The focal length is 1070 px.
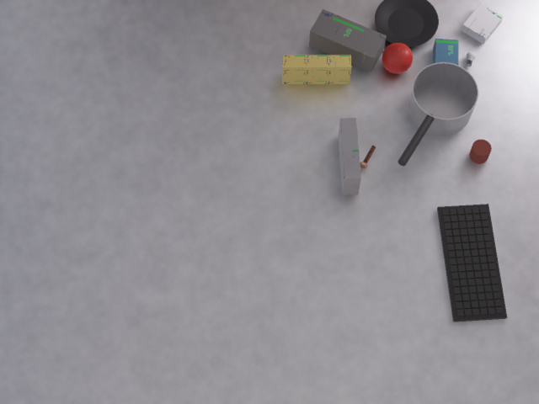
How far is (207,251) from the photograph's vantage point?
8.699ft

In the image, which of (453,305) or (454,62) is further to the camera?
(454,62)

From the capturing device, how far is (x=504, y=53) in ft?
9.475

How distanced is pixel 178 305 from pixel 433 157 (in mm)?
760

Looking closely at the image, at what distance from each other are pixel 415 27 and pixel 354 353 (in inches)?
36.98

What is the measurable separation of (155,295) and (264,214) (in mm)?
343

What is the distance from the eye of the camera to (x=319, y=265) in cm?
263.6

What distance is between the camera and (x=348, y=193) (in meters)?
2.703

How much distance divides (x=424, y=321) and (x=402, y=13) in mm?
883

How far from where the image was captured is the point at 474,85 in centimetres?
275.0

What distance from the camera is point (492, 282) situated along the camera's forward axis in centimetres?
260.0

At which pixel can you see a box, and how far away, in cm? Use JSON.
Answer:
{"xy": [347, 39], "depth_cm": 282.0}

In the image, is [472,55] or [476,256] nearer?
[476,256]

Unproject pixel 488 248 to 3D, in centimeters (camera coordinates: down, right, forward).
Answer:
(11.6, 54.1, 263.9)

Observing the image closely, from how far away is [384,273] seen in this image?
8.618ft

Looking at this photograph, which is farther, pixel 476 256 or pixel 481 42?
pixel 481 42

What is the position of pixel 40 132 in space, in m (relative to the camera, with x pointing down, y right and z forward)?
(-0.182, -0.598, 2.788)

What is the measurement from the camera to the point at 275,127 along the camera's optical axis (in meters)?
2.794
